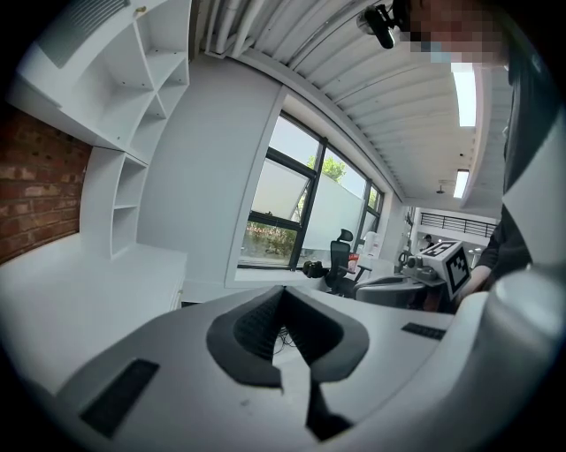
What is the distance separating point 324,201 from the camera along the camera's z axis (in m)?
2.21

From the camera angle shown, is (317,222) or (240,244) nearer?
(240,244)

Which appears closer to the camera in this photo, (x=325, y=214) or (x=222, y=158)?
(x=222, y=158)

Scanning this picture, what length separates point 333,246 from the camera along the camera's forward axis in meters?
1.98

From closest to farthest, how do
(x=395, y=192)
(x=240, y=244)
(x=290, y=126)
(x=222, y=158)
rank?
(x=222, y=158), (x=240, y=244), (x=290, y=126), (x=395, y=192)

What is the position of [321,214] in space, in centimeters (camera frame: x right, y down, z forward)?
(64.4, -17.1, 221.7)

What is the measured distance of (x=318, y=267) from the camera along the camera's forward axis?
6.481ft

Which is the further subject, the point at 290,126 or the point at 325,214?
the point at 325,214

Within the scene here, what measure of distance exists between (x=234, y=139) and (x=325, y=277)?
2.18 meters

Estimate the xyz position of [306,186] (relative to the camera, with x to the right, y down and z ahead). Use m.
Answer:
(0.355, -0.587, 2.022)

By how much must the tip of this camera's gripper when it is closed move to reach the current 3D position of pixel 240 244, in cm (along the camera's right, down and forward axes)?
(-43.3, 14.3, 114.3)

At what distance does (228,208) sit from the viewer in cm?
114.6

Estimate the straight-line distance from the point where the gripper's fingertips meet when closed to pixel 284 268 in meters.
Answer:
1.99

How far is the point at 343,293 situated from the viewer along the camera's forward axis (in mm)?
1631

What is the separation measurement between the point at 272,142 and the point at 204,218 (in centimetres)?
128.4

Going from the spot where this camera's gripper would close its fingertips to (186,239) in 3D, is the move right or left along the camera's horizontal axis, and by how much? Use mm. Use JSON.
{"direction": "left", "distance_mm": 840}

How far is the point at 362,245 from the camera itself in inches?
123.89

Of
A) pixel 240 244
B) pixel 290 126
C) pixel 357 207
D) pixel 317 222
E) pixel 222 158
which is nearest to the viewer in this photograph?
pixel 222 158

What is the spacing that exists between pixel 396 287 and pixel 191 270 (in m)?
1.38

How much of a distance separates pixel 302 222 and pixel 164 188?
1731 mm

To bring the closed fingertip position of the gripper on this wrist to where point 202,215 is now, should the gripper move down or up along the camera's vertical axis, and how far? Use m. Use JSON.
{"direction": "up", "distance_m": 0.124}

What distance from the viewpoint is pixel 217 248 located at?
114.2cm

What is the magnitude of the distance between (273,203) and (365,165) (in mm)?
2134

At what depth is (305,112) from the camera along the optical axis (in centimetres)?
147.1

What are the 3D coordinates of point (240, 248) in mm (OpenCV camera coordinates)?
(-429, 242, 1260)

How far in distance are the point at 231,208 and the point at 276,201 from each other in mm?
762

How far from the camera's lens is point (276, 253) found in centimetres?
193.6
